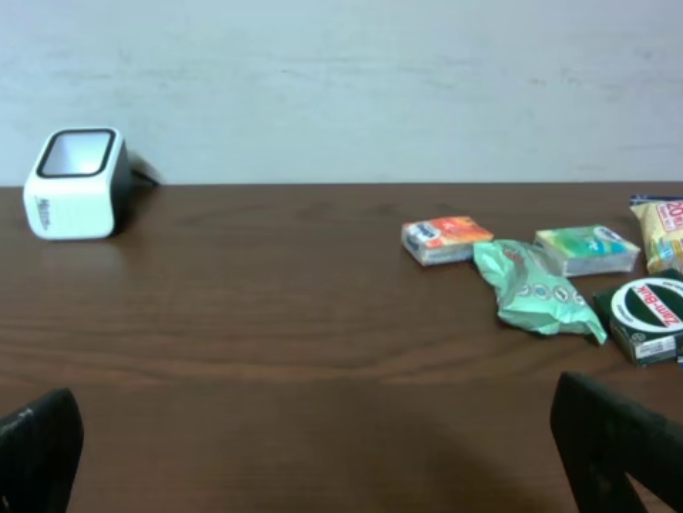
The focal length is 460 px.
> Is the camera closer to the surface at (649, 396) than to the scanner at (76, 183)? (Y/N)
Y
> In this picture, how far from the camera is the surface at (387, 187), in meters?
0.610 m
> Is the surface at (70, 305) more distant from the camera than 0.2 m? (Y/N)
Y
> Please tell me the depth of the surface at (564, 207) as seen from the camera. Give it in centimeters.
57.0 cm
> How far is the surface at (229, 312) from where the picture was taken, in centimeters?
38.1 cm
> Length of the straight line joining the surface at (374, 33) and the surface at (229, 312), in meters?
0.355 m
